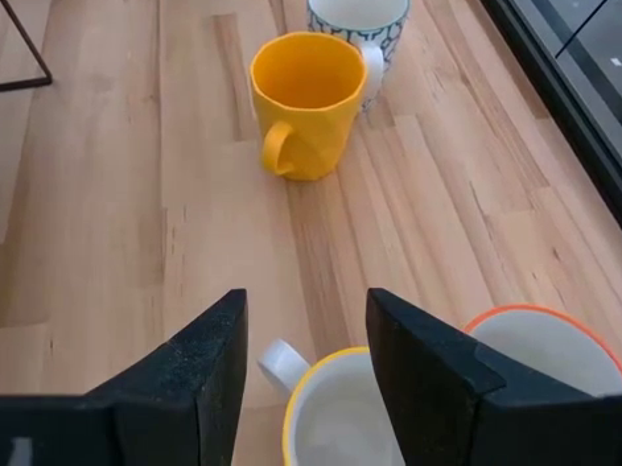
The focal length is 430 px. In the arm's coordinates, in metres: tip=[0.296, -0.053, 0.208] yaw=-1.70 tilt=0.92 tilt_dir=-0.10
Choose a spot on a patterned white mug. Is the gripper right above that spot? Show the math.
Patterned white mug: at (361, 16)
Spot straight below the gripper: (305, 392)
Gap right in the image ≈ 0.055 m
Gap up in the image ≈ 0.298 m
Image right, in the arm's axes = (cos(yaw), sin(yaw)) = (cos(-1.70), sin(-1.70)) = (-0.129, -0.992)
Image up, in the arm's axes = (-sin(yaw), cos(yaw)) = (0.992, -0.129)
Move = gap right · image right + gap up · image up = 0.055 · (-0.129, -0.992) + 0.298 · (0.992, -0.129) = (0.289, -0.093) m
Target = tip + move = (0.296, -0.053) + (0.289, -0.093) = (0.585, -0.146) m
Distance to move = √(0.289² + (-0.093)²) = 0.304 m
Lined up (within 0.02 m)? 0.304 ≥ 0.02, so no
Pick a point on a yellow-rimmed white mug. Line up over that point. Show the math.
Yellow-rimmed white mug: at (337, 427)
Spot straight below the gripper: (305, 392)
Gap right in the image ≈ 0.019 m
Gap up in the image ≈ -0.009 m
Image right, in the arm's axes = (cos(yaw), sin(yaw)) = (cos(-1.70), sin(-1.70)) = (-0.129, -0.992)
Image up, in the arm's axes = (-sin(yaw), cos(yaw)) = (0.992, -0.129)
Move = gap right · image right + gap up · image up = 0.019 · (-0.129, -0.992) + (-0.009) · (0.992, -0.129) = (-0.011, -0.018) m
Target = tip + move = (0.296, -0.053) + (-0.011, -0.018) = (0.285, -0.071) m
Distance to move = √((-0.011)² + (-0.018)²) = 0.021 m
Lined up before the move (within 0.02 m)? 0.021 ≥ 0.02, so no
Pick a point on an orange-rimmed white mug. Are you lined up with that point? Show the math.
Orange-rimmed white mug: at (528, 332)
Spot straight below the gripper: (305, 392)
Gap right in the image ≈ 0.121 m
Gap up in the image ≈ 0.033 m
Image right, in the arm's axes = (cos(yaw), sin(yaw)) = (cos(-1.70), sin(-1.70)) = (-0.129, -0.992)
Image up, in the arm's axes = (-sin(yaw), cos(yaw)) = (0.992, -0.129)
Move = gap right · image right + gap up · image up = 0.121 · (-0.129, -0.992) + 0.033 · (0.992, -0.129) = (0.017, -0.124) m
Target = tip + move = (0.296, -0.053) + (0.017, -0.124) = (0.313, -0.177) m
Distance to move = √(0.017² + (-0.124)²) = 0.125 m
Lined up (within 0.02 m)? 0.125 ≥ 0.02, so no
